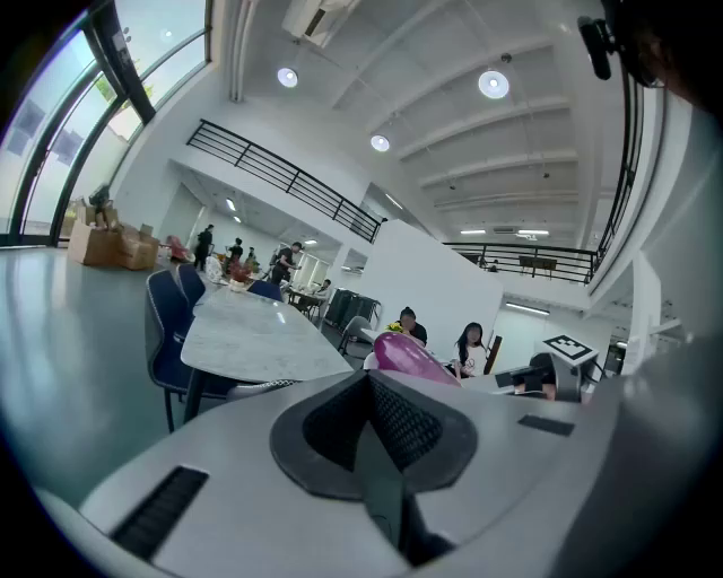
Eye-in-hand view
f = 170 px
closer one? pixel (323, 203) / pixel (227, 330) pixel (227, 330)
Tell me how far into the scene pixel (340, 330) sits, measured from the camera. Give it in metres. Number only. 4.0
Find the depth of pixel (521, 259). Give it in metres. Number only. 3.5
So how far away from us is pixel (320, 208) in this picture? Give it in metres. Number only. 4.6
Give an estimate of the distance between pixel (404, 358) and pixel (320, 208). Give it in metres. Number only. 5.2
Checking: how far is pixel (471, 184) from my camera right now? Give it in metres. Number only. 5.2
